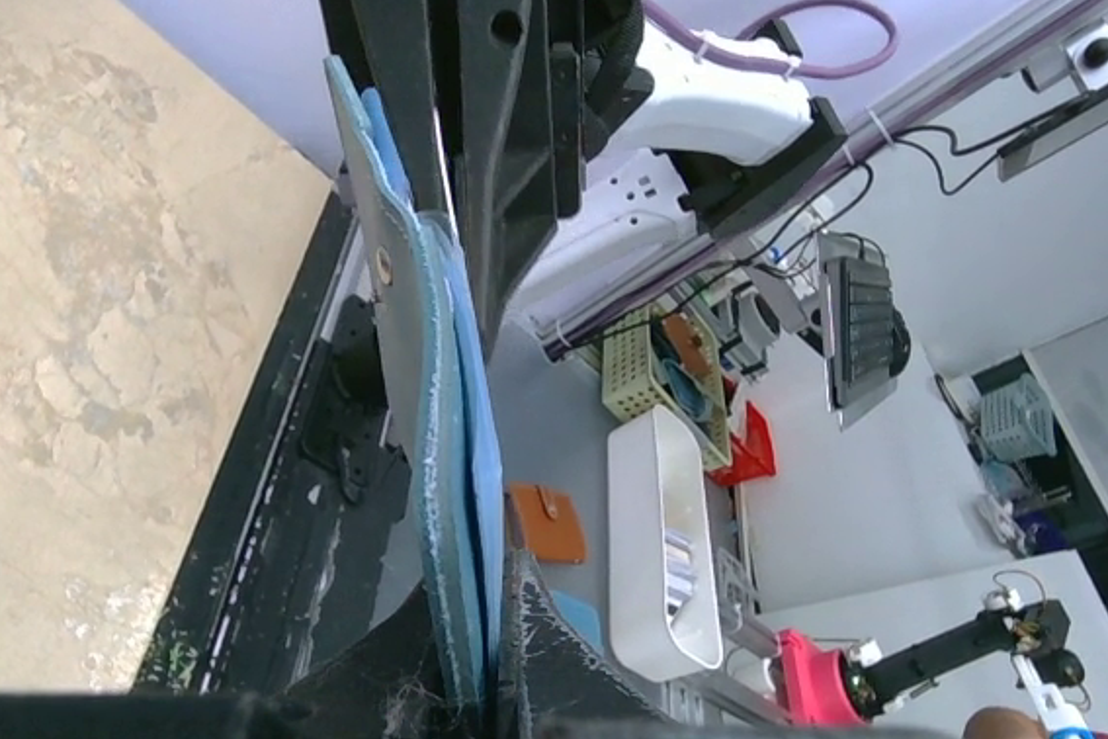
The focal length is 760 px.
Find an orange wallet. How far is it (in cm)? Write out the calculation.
Location: (554, 540)
Endpoints: (538, 485), (559, 562)
Size in the image = sqrt((559 - 538)^2 + (562 - 485)^2) = 80 px
True size: about 8.3 cm
Distance = focal length * true size / size in the image = 760 * 8.3 / 80 = 78.9 cm
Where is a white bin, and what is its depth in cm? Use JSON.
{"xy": [653, 452], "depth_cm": 91.9}
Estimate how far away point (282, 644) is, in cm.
52.9
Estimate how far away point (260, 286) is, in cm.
66.7
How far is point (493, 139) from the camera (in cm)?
18.4
